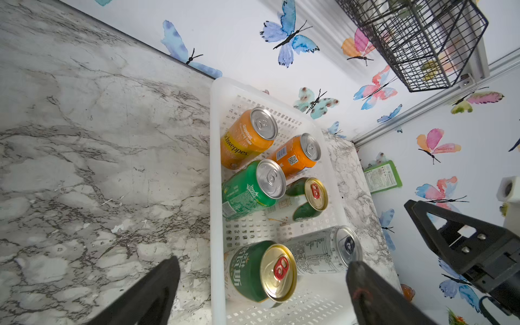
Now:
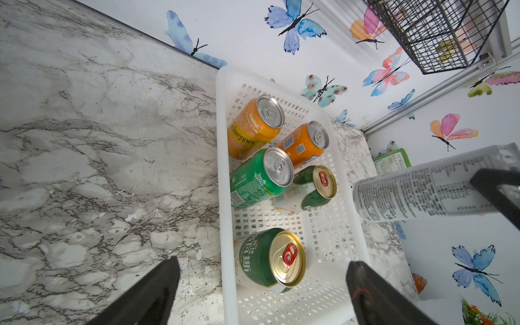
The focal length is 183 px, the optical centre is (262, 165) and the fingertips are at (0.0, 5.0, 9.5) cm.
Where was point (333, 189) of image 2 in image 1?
[324, 201]
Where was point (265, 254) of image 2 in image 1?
[256, 267]
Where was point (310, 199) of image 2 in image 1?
[302, 211]
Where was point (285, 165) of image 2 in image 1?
[277, 177]
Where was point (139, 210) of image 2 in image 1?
[127, 220]
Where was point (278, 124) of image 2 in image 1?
[271, 135]
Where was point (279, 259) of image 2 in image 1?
[270, 273]
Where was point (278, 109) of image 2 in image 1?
[272, 121]
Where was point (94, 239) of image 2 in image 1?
[77, 252]
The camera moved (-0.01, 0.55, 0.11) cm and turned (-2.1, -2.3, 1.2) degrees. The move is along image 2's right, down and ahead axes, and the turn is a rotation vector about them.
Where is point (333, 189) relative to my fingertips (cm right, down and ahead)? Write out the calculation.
Same point in image 1: (324, 201)
Lens distortion: small
Without the rotation = (324, 201) rotated by (2.1, 2.3, -1.2) degrees = (333, 193)
Shift in y = 193 - 189 = 4 px, too small to triangulate
Depth by eye ≈ 28.9 cm
Right of the camera ≈ 11.2 cm
Down from the camera ≈ 3.5 cm
From the fingertips = (right, down, depth) - fingertips = (11.2, 3.5, 28.9) - (0.0, 5.0, 9.5) = (11.2, -1.5, 19.4) cm
Between the fingers? no
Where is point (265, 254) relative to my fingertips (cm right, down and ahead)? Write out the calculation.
Same point in image 1: (256, 267)
Lens distortion: small
Without the rotation = (256, 267) rotated by (2.1, 2.3, -1.2) degrees = (265, 258)
Shift in y = 258 - 254 = 4 px, too small to triangulate
Depth by eye ≈ 18.8 cm
Right of the camera ≈ 0.3 cm
Down from the camera ≈ 8.6 cm
From the fingertips = (right, down, depth) - fingertips = (0.3, 8.6, 18.8) - (0.0, 5.0, 9.5) = (0.3, 3.6, 9.3) cm
Between the fingers? no
